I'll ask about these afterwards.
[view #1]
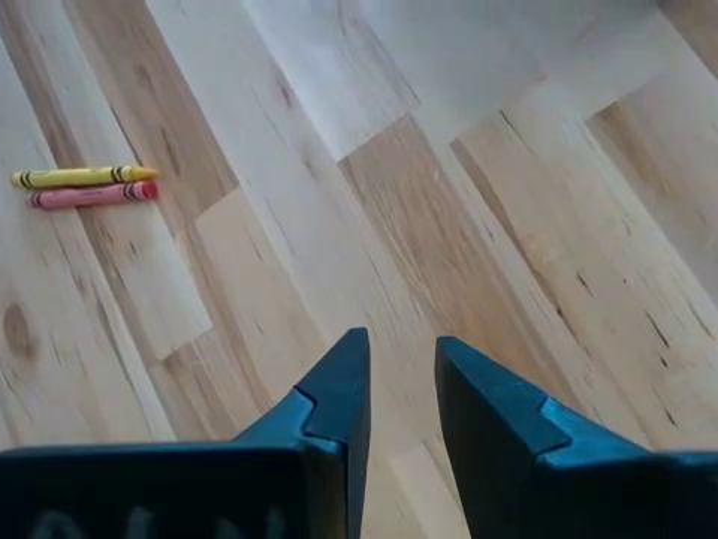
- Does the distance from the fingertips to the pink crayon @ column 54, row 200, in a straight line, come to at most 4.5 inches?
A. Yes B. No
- B.
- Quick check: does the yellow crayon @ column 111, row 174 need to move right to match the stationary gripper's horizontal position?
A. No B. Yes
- B.
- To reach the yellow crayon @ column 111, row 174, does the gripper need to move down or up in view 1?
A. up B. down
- A.
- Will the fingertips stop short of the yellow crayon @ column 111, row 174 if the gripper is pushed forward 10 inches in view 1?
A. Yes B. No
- B.
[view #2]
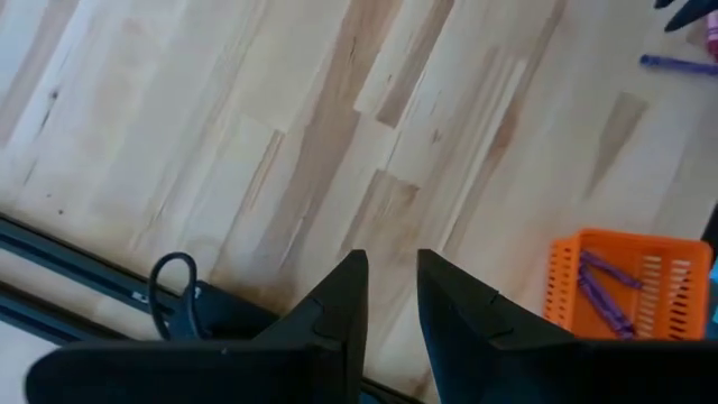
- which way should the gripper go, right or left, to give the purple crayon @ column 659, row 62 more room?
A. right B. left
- B.
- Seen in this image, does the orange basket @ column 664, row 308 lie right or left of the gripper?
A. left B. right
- B.
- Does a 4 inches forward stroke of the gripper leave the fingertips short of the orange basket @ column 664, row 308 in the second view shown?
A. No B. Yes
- B.
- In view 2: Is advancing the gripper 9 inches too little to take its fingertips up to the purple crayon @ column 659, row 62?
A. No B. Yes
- B.
